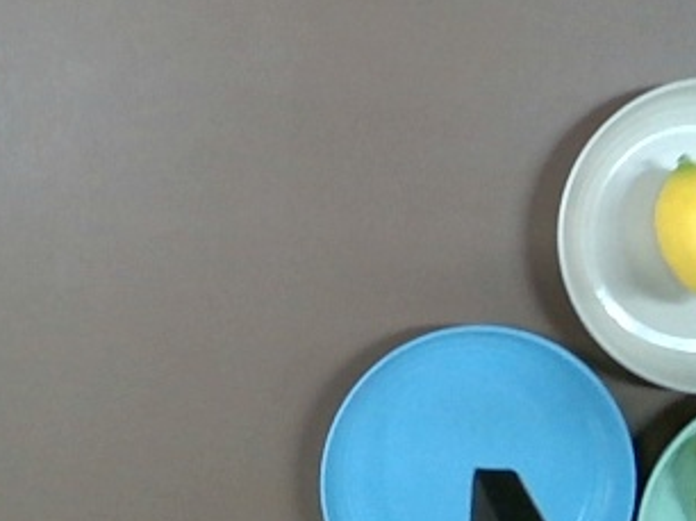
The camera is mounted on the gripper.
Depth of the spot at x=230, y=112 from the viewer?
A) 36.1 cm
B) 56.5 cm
B)
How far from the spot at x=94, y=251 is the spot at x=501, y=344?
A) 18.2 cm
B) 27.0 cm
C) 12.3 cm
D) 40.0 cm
B)
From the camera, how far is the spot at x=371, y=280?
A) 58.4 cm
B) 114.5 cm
A)
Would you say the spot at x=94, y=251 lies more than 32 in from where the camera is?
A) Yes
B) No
B)
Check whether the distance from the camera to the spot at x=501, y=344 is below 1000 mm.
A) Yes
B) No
A)
